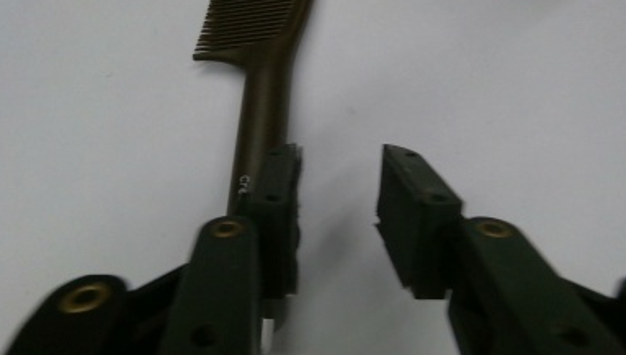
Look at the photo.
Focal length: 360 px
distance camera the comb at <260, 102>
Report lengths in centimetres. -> 13
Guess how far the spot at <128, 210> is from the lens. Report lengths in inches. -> 5
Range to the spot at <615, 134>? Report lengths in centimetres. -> 12
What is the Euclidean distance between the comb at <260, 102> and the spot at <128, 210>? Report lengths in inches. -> 3
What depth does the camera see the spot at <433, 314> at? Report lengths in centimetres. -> 11
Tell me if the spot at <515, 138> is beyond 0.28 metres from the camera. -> No
